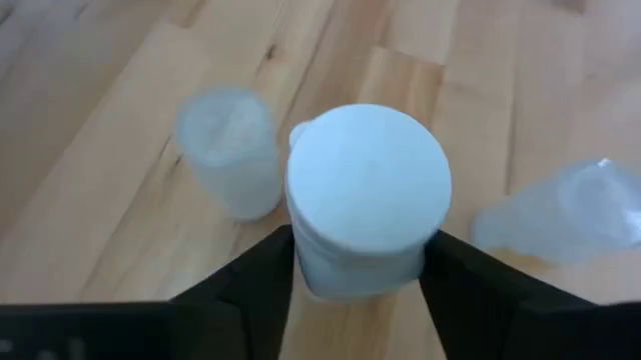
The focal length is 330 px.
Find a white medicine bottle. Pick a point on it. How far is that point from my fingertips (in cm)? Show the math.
Where the fingertips would meet: at (353, 240), depth ~ 11.0 cm
White medicine bottle: at (369, 195), depth ~ 7.9 cm
Ahead = object depth - fingertip depth = 7.9 - 11.0 = -3.1 cm
Right of the fingertips ~ 0.1 cm
Down from the fingertips ~ -1.6 cm
Total distance = sqrt(ahead**2 + right**2 + down**2) = sqrt((-3.1)**2 + 0.1**2 + (-1.6)**2) = 3.5 cm
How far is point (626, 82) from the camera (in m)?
0.200
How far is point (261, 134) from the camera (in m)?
0.102
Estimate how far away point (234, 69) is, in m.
0.185
